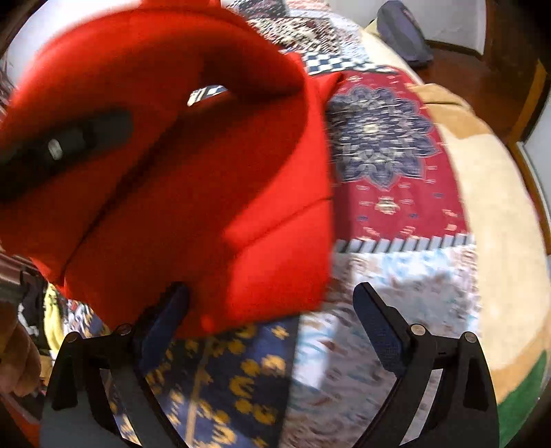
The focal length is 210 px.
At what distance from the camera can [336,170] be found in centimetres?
15.3

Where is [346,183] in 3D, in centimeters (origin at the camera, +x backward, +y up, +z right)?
(-14.7, 3.4, 5.8)

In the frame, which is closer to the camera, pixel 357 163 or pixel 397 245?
pixel 397 245

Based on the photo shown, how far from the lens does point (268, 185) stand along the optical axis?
0.122 m

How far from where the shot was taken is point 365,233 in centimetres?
13.0

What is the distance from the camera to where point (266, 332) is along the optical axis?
0.128m

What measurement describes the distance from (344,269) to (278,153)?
0.083 meters

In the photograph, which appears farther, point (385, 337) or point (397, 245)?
point (397, 245)

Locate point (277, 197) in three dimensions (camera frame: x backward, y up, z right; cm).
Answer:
(-11.9, 1.7, 0.5)

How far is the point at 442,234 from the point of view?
0.356 ft

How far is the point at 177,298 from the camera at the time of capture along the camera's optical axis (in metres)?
0.100

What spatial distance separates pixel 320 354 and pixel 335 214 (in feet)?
0.309

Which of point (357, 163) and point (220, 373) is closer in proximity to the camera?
point (220, 373)

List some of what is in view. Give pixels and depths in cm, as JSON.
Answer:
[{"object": "red garment", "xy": [214, 193], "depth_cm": 12.3}]

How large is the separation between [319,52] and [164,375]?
44.8 centimetres

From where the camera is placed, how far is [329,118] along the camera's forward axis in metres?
0.176

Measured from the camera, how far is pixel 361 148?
153 mm
